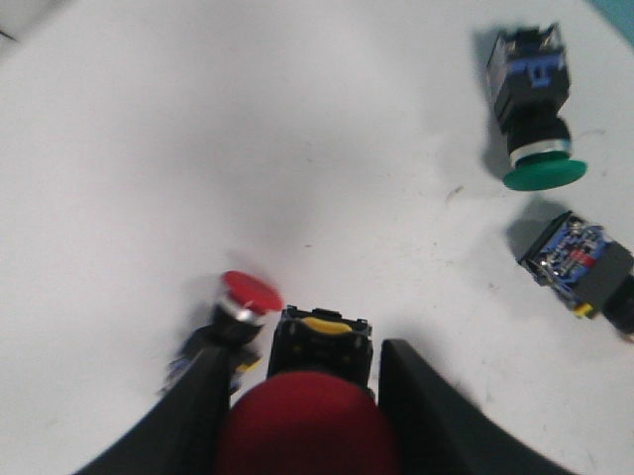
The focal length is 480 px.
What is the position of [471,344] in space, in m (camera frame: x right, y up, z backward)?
(0.087, -0.073, -0.276)

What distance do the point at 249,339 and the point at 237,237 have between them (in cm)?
6.4

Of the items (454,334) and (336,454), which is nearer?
(336,454)

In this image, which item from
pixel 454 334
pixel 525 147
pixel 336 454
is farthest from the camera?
pixel 454 334

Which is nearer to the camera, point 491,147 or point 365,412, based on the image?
point 365,412

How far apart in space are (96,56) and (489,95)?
0.242 metres

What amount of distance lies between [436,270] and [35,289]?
242 millimetres

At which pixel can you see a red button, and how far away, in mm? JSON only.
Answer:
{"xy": [309, 435], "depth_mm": 83}

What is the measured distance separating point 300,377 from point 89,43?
29.6cm

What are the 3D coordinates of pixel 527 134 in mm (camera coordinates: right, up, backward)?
(106, 41, -247)

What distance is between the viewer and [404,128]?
11.25 inches

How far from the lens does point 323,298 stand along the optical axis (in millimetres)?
286

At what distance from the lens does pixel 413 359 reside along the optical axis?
0.091m

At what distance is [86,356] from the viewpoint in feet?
0.964

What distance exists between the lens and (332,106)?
0.956 ft

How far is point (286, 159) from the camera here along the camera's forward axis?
29.3 cm

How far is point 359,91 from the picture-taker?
29.0 centimetres

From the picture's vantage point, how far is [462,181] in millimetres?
280
